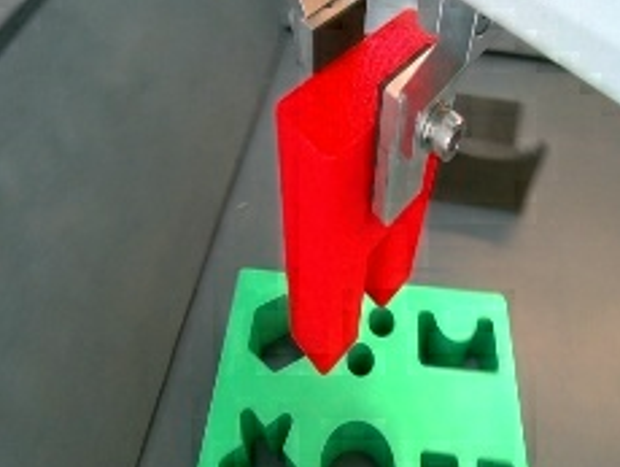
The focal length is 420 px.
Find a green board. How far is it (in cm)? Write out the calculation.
Position in the image: (424, 403)
Edge pixels: (206, 430), (521, 430)
Span in pixels = 521 - 206 = 315 px
Real span ≈ 22.9 cm
Depth = focal length × real span / span in pixels = 420 × 22.9 / 315 = 30.5 cm
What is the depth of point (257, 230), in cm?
45.7
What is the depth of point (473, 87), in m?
0.570
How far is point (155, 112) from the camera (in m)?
0.425
